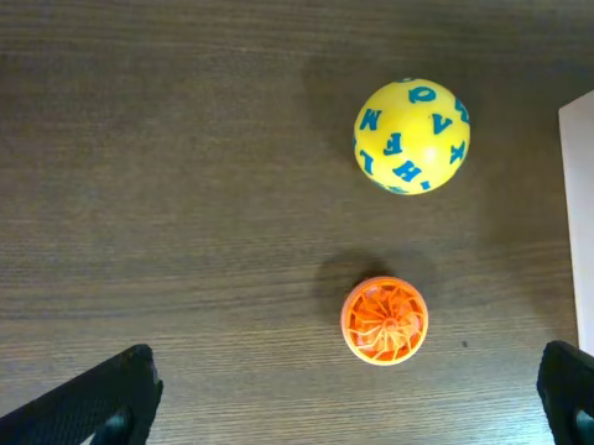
Looking at the gripper, is the yellow letter ball off to its left or its right? Answer in JSON. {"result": "right"}
What's the forward offset of the orange disc from the fingertips along the tool axis? Answer in inches. Answer in JSON. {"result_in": 5}
Left or right of the claw is the orange disc? Answer in JSON. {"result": "right"}
How far must the jaws travel forward to reach the level of the yellow letter ball? Answer in inches. Answer in JSON. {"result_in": 5}
